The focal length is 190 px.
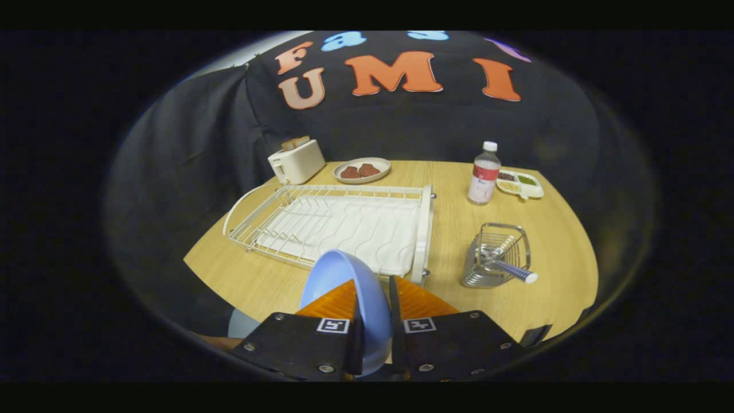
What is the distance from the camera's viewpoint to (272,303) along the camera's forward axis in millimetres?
295

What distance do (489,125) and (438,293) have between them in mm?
651

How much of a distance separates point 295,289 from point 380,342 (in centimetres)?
29.3

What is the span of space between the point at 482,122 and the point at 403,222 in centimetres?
52.4

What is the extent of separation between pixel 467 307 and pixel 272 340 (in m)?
0.293

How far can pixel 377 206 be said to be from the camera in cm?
46.6

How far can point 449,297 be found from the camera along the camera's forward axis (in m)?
0.265

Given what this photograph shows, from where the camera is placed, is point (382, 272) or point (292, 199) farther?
point (292, 199)

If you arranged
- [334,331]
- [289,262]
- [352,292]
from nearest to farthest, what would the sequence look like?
[334,331] < [352,292] < [289,262]

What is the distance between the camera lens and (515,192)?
430mm

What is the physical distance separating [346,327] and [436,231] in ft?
1.162

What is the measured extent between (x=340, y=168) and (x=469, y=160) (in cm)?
49.4

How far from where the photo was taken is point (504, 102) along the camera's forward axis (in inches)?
16.29

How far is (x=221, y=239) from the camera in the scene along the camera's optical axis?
46.1 cm

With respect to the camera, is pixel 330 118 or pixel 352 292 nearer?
pixel 352 292

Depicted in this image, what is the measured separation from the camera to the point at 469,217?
407 mm

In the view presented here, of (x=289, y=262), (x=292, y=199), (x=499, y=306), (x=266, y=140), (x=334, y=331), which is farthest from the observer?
(x=266, y=140)

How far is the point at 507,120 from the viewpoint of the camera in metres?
0.463

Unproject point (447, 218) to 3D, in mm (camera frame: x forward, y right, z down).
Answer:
(416, 176, 13)

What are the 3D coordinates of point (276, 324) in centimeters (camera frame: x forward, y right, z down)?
(6.8, -4.7, 6.2)

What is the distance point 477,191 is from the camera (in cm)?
40.5

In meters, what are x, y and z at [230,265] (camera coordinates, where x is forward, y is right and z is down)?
(0.375, -0.376, 0.155)

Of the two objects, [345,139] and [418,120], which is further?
[345,139]
